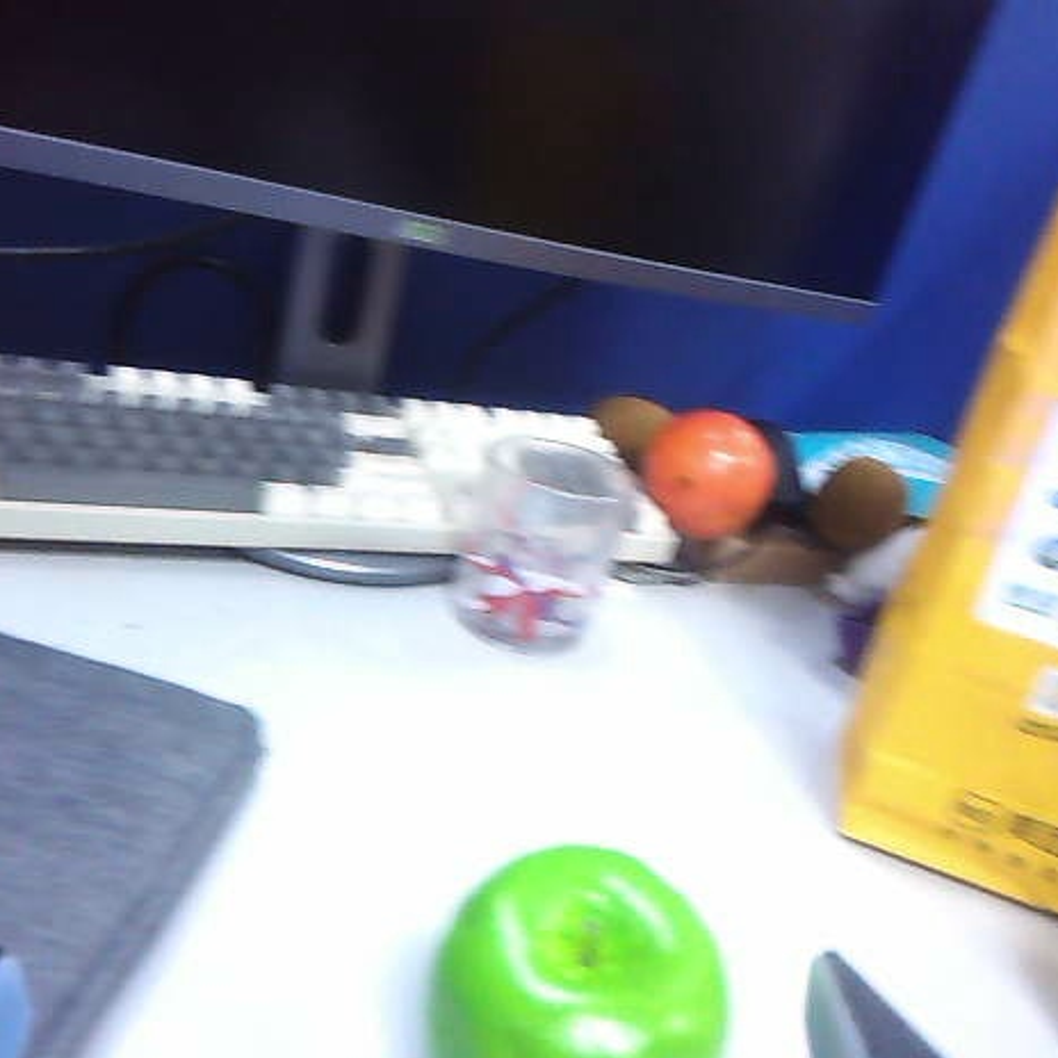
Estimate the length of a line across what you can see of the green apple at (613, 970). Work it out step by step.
Actual size ~ 7.3 cm
Endpoints: (434, 970), (723, 970)
Size in pixels = 723 - 434 = 289 px
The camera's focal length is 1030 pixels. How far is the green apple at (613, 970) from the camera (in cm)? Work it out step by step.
Distance = focal length * actual size / size in pixels = 1030 * 7.3 / 289 = 26.0 cm
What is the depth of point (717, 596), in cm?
63.6
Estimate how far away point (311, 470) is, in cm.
54.5
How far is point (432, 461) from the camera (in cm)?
58.8
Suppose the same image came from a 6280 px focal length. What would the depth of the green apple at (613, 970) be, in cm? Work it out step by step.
Distance = focal length * actual size / size in pixels = 6280 * 7.3 / 289 = 158.6 cm
